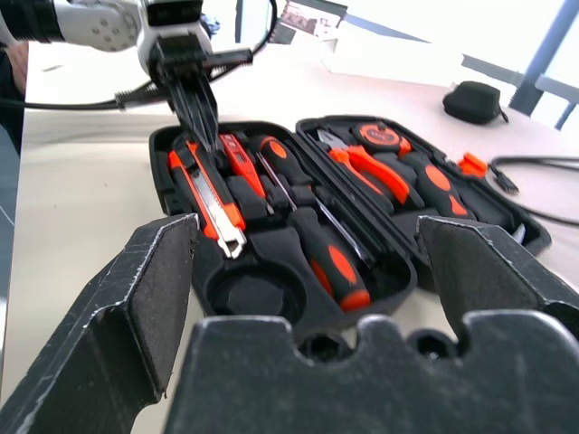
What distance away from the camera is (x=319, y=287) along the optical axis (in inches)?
8.56

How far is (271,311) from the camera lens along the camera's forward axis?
0.21 m

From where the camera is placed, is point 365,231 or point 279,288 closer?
point 279,288

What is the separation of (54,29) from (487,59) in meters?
0.87

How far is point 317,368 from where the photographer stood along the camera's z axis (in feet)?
0.15

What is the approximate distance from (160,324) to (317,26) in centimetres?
111.6

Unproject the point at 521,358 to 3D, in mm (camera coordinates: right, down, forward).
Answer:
(30, 19, 46)

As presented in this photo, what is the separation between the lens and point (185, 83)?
296mm

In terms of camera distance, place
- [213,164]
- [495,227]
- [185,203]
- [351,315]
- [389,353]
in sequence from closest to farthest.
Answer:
[389,353]
[495,227]
[351,315]
[185,203]
[213,164]

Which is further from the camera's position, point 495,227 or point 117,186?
point 117,186

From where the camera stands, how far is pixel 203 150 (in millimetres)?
306

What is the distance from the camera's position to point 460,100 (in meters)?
0.57

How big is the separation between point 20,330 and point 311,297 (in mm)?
160

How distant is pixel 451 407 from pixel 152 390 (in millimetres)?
53

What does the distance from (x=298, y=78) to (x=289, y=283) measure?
1.637 feet

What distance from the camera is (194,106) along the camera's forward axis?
0.29m

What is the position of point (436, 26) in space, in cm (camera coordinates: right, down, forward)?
(37.9, -47.5, 89.6)

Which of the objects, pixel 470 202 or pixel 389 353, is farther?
pixel 470 202

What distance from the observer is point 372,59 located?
66.8 centimetres

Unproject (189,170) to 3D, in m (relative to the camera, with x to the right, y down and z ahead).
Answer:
(-0.079, -0.036, 0.291)

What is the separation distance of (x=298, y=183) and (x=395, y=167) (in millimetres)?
104

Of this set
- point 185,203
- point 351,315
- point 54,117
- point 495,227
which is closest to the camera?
point 495,227

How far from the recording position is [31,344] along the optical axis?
18.4 cm
